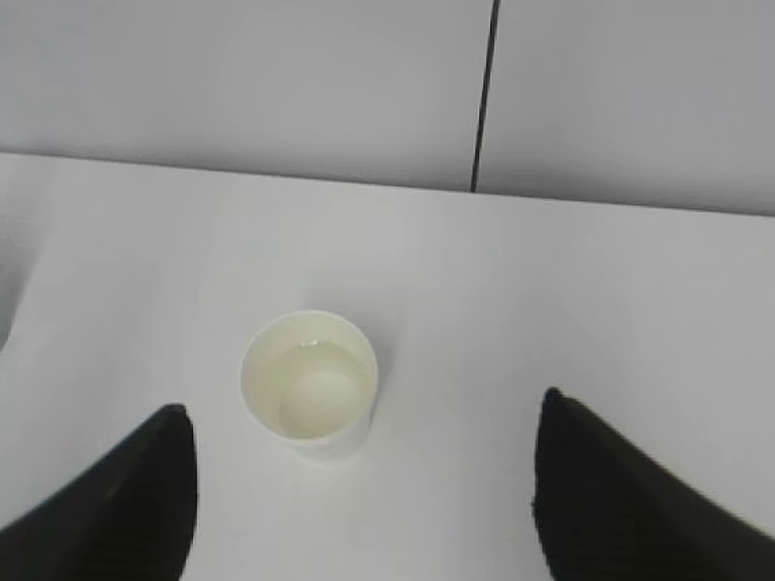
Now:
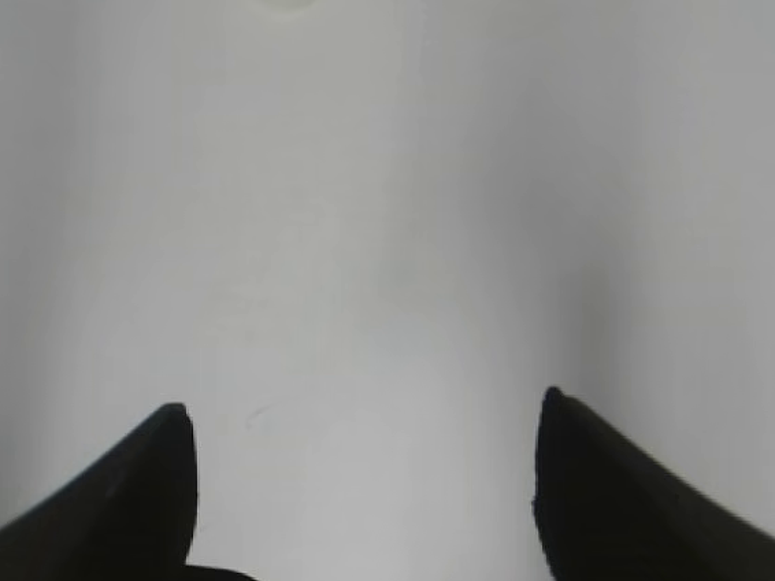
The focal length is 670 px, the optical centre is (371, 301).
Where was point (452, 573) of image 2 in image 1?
out of view
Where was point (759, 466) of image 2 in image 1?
out of view
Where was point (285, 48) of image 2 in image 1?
[313, 511]
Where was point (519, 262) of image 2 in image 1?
out of view
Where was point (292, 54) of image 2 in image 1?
[320, 518]
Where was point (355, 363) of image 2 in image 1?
out of view
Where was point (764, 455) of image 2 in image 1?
out of view
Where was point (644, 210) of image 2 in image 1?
out of view
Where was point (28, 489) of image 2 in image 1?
out of view
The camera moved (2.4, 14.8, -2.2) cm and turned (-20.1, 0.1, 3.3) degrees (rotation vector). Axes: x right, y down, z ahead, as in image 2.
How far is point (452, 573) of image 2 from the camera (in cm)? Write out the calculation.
Match in image 1: out of view, so can't triangulate
Depth by eye: about 39.6 cm
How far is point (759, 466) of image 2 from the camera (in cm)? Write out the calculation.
Match in image 1: out of view, so can't triangulate
Depth by eye: about 38.8 cm
